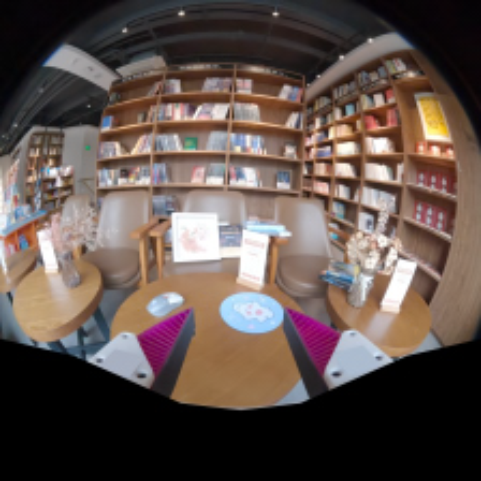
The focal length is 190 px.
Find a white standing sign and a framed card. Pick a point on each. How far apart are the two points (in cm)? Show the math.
White standing sign: at (254, 258), depth ≈ 67.6 cm
Framed card: at (196, 237), depth ≈ 109.3 cm
Difference across the image ≈ 32.1 cm
Depth difference = 109.3 − 67.6 = 41.7 cm
Distance = √(difference across the image² + depth difference²) = √(32.1² + 41.7²) = 52.6 cm
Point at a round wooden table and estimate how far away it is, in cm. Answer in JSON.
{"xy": [215, 361], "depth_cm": 36.9}
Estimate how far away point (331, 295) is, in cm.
66.0
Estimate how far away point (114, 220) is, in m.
1.153
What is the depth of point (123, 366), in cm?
6.1
